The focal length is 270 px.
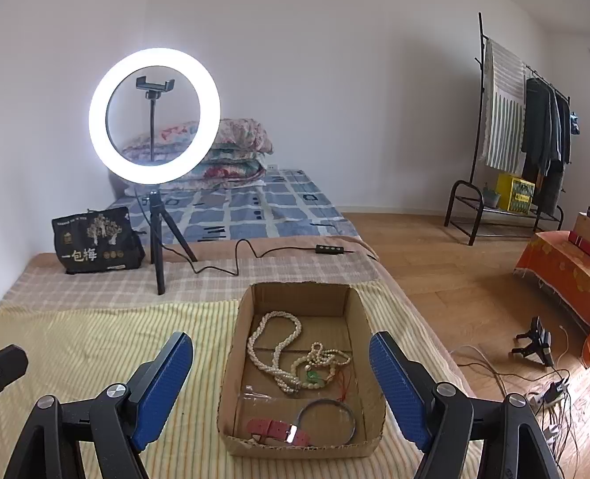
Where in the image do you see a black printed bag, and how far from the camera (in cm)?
[94, 243], 50.5 cm

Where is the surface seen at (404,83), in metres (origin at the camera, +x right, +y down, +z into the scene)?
(0.745, -1.068, 1.524)

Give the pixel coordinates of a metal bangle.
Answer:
(352, 418)

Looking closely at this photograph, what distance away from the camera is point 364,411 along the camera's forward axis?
0.885ft

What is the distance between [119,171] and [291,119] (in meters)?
1.33

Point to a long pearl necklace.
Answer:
(273, 344)

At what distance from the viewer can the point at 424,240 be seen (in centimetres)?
155.7

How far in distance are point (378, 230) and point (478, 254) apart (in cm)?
68.0

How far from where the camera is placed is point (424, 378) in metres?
0.07

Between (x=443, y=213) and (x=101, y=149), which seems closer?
(x=101, y=149)

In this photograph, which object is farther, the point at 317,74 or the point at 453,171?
the point at 453,171

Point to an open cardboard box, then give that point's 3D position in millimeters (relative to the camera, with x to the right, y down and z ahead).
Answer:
(238, 366), at (-70, 159, 311)

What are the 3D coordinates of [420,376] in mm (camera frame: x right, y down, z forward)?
(44, 45, 77)

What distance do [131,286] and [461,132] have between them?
7.382ft

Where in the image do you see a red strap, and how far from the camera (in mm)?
[275,430], 205 mm

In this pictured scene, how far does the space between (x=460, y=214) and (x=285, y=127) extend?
1.52 meters

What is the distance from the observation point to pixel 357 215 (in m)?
1.87

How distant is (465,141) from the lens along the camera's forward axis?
5.732ft

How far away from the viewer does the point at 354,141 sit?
1683 mm

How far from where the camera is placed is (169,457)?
202 millimetres

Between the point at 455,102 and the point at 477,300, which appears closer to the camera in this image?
the point at 477,300

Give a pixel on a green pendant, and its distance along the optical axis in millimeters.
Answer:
(313, 375), 325 millimeters

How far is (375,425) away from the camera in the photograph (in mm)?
228
